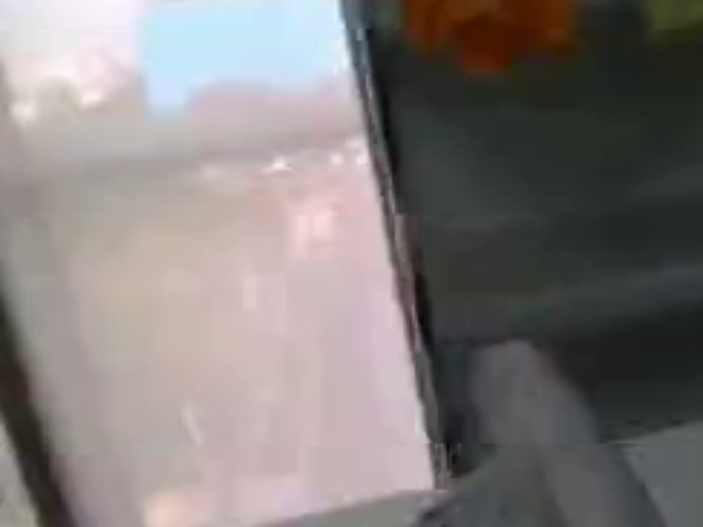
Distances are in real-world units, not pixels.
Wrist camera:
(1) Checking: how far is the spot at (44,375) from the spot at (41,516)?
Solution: Roughly 0.27 m.
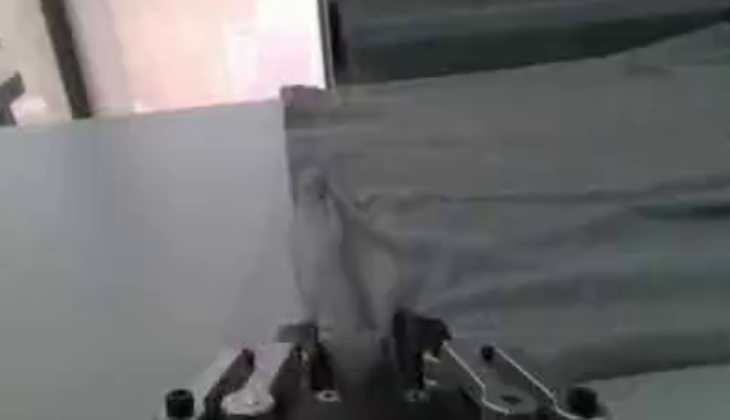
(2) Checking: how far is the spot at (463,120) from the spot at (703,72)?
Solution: Roughly 0.20 m.
